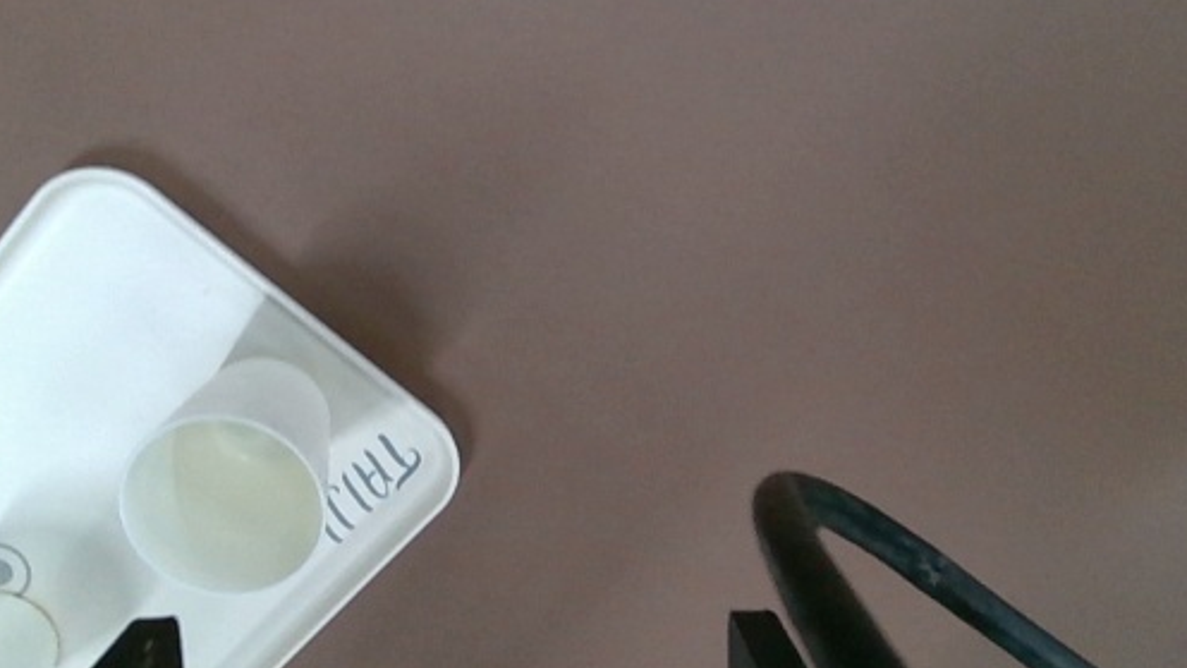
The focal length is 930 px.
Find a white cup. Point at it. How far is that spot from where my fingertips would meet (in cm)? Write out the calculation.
Where the fingertips would meet: pixel (453, 626), depth ≈ 16.4 cm
White cup: pixel (226, 487), depth ≈ 39.2 cm
Ahead = object depth - fingertip depth = 39.2 - 16.4 = 22.8 cm
Right of the fingertips ≈ -11.1 cm
Down from the fingertips ≈ 2.4 cm
Straight-line distance = √(ahead² + right² + down²) = √(22.8² + (-11.1)² + 2.4²) = 25.5 cm
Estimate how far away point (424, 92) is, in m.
0.38
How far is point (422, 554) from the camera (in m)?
0.45
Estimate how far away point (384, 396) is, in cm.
41.9
